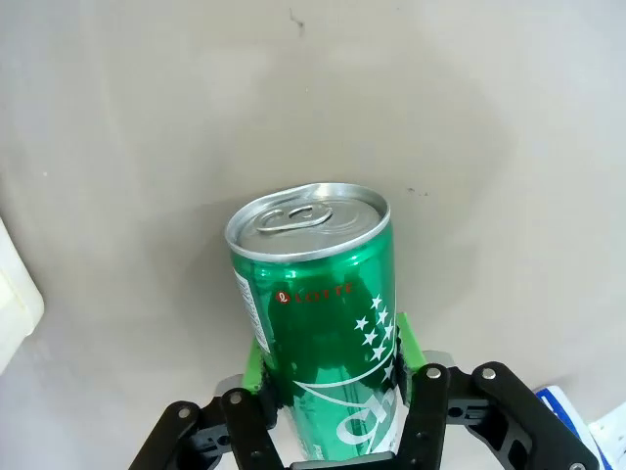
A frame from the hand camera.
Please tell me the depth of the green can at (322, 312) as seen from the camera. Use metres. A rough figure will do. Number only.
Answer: 0.10
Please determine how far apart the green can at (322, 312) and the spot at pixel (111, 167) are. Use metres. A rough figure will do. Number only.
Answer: 0.10
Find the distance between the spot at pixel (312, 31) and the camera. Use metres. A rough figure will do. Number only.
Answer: 0.11
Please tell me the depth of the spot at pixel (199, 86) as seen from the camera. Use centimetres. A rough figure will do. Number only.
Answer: 11
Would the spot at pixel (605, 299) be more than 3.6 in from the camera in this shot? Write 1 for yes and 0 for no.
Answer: 1
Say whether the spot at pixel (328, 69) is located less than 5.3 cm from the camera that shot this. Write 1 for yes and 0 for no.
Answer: 0
